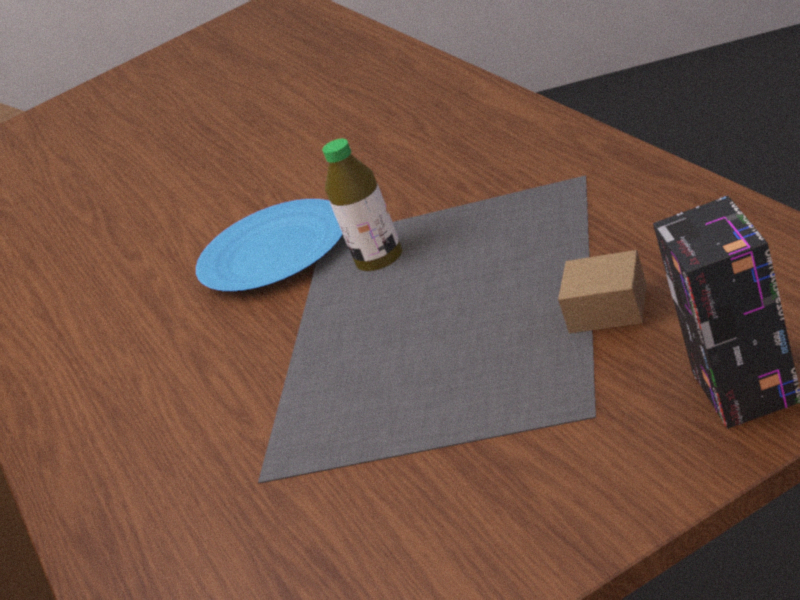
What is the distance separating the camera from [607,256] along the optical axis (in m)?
1.370

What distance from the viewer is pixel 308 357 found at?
1.478 metres

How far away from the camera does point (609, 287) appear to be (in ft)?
4.341

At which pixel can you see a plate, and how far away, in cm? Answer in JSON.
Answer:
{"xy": [269, 245], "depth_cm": 171.7}

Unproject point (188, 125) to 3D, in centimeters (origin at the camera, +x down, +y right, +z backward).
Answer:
(-27.6, -33.4, -216.2)

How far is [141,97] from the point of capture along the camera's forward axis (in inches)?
92.19

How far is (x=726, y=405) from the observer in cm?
115.6

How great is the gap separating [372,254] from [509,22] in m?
2.509

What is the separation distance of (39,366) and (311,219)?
380 mm

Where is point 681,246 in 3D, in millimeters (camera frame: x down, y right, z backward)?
(-44, 230, -1117)

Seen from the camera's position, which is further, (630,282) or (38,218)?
(38,218)

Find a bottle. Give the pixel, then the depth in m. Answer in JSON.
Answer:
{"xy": [360, 209], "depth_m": 1.544}

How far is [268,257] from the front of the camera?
1691 mm

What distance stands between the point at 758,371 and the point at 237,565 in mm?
489

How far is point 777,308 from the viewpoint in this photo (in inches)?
43.91

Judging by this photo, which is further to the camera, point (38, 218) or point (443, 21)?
point (443, 21)

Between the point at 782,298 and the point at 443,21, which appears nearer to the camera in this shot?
the point at 782,298

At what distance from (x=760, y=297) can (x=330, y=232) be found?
687 mm

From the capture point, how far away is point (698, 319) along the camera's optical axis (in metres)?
1.111
